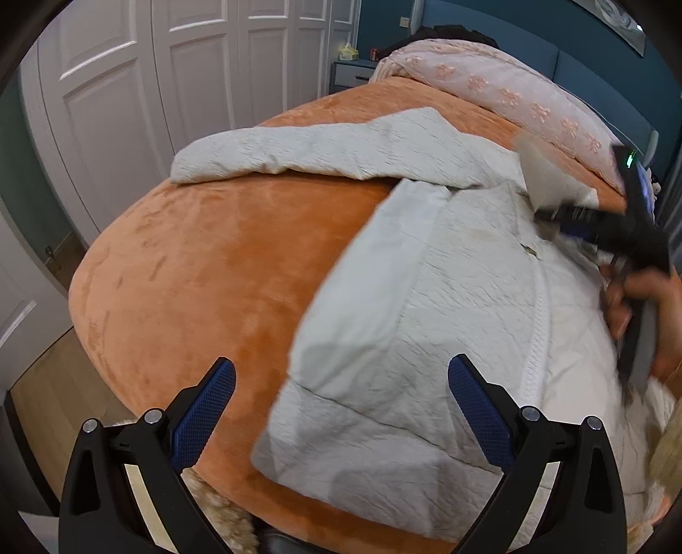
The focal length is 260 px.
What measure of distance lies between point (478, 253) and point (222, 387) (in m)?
0.189

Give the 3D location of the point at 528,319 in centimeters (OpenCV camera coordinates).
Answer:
(12.7, 2.3, 14.7)

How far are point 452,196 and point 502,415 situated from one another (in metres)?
0.263

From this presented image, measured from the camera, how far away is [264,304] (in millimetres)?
185

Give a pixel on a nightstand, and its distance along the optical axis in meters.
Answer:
(354, 75), 1.374 meters

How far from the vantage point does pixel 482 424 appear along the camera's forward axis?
73 mm

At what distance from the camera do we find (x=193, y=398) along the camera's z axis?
2.93 inches

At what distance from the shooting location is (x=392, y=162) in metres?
0.280

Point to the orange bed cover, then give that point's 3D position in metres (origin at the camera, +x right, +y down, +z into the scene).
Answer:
(192,277), at (-0.123, -0.007, 0.193)

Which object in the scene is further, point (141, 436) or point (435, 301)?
point (435, 301)

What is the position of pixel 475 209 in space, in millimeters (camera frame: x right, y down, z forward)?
(143, -83, 250)

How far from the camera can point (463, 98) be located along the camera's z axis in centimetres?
86.9

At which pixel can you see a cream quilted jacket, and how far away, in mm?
(426,298), 159 mm

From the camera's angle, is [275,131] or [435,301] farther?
[275,131]

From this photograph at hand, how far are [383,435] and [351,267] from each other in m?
0.101

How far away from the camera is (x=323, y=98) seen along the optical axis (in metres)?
0.493

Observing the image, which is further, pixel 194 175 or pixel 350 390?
pixel 194 175

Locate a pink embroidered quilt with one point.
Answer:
[512,85]

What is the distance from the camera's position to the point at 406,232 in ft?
0.656

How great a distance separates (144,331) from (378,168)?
11.11 inches

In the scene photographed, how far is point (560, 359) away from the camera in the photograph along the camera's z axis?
129 millimetres
